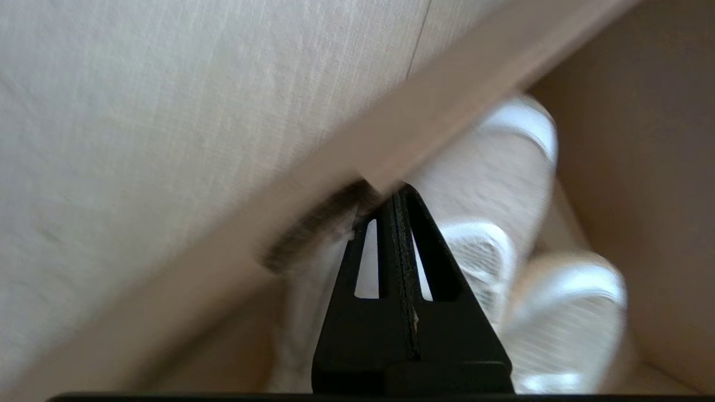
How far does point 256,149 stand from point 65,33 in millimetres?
102

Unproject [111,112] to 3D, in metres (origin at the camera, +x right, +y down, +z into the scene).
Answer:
(-0.124, -0.047, 0.182)

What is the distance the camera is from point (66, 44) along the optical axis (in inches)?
6.81

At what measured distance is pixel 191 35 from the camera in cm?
18.9

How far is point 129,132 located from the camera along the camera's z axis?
186mm

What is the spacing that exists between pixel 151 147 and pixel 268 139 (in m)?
0.061

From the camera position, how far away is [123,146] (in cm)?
18.6

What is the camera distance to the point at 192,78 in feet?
0.631

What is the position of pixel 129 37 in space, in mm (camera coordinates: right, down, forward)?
(-114, -84, 180)

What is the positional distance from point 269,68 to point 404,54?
0.265 ft

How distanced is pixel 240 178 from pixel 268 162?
18mm

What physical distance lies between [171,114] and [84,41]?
0.163 ft

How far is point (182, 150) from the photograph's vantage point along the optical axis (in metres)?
0.195

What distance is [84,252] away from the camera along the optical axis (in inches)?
7.33

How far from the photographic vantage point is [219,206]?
20.3 centimetres

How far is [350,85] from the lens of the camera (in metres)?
0.216

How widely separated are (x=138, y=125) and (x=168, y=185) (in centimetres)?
3.4

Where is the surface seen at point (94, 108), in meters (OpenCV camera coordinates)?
(-0.131, -0.049, 0.180)
